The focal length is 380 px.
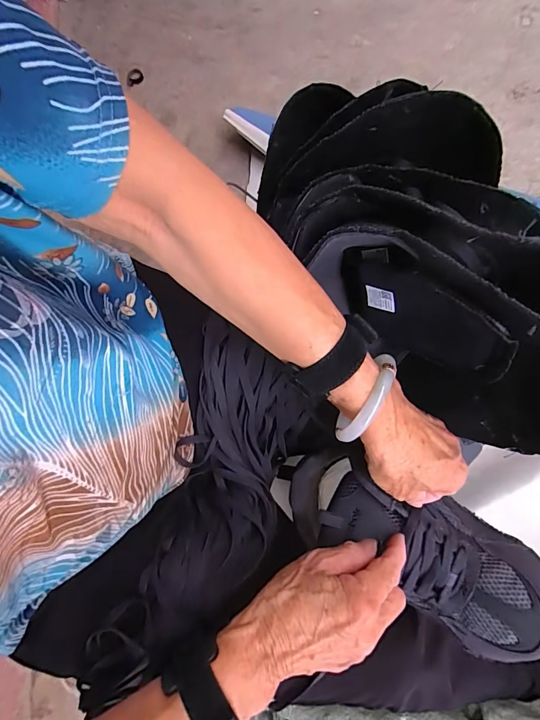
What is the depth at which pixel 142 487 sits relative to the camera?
1.101 ft

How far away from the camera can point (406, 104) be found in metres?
0.253

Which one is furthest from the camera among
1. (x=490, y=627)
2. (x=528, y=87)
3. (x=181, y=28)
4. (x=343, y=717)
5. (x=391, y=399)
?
(x=181, y=28)

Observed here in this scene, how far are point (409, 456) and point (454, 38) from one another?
106.5 centimetres

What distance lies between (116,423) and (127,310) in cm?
9.5

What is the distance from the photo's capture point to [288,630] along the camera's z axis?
0.832 ft

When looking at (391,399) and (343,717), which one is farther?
(343,717)

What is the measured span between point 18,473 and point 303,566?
7.67 inches

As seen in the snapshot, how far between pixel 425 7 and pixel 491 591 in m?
1.171

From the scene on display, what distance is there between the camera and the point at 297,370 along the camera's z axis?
24.6 centimetres

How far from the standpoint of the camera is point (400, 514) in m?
0.329

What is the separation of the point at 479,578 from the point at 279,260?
0.995ft

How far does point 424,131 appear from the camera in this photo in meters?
0.271

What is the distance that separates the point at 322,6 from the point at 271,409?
3.318 feet

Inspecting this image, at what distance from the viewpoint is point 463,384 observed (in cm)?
30.5

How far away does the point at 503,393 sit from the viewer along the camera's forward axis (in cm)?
27.0

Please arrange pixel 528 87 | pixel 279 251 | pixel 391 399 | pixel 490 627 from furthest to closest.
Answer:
pixel 528 87 > pixel 490 627 > pixel 391 399 > pixel 279 251

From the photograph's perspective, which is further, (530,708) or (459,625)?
(530,708)

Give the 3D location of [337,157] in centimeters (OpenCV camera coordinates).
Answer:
(5.9, -17.3, 31.4)

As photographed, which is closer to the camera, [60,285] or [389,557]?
[60,285]

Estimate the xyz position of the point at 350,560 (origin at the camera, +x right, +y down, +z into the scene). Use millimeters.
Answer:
(63, 152, 292)

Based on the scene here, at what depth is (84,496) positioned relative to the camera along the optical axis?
29.3 centimetres

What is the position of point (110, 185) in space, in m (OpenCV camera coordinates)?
(-0.072, -0.080, 0.178)
